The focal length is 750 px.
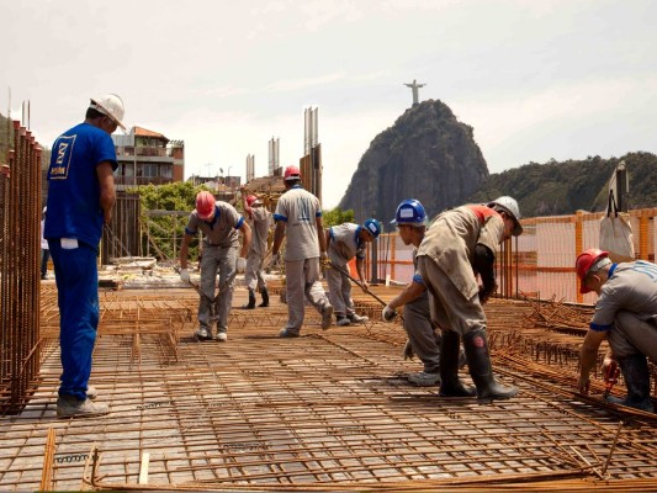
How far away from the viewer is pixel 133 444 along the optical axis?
3.22 metres

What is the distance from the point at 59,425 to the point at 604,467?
7.97 ft

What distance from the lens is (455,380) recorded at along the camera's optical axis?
4.33 metres

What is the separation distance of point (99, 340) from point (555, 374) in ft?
13.9

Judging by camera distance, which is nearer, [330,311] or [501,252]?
[330,311]

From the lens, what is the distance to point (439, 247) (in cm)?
418

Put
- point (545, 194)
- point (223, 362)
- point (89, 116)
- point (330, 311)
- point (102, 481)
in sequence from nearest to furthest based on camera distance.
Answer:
point (102, 481) → point (89, 116) → point (223, 362) → point (330, 311) → point (545, 194)

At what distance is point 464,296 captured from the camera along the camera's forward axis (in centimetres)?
412

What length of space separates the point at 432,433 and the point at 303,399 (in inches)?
35.6

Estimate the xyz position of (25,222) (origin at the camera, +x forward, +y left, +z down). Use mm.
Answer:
(4157, 1678, -133)

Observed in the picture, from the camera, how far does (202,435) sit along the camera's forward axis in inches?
132

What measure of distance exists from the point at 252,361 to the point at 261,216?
19.1 feet

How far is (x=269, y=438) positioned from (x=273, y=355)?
8.60ft

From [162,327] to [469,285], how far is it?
372cm

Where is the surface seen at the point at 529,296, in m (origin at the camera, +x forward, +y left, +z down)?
(12.70, -3.38, 0.84)

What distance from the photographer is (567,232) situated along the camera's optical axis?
12.3 m

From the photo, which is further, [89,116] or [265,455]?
[89,116]

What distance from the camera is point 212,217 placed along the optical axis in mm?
6994

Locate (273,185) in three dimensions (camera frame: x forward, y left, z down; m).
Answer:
(22.60, 1.66, -1.83)

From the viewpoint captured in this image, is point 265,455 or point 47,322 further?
point 47,322

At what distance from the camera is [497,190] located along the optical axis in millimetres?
75656

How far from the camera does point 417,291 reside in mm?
4536

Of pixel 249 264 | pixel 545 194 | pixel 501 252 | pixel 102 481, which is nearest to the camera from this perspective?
pixel 102 481
